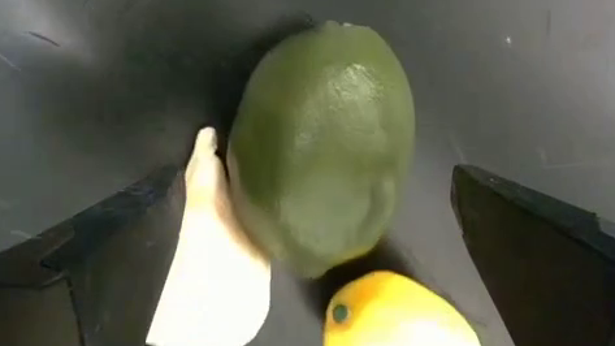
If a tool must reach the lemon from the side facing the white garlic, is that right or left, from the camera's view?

left

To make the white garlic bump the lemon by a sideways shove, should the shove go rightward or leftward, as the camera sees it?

rightward

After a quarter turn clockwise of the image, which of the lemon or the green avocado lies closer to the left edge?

the lemon

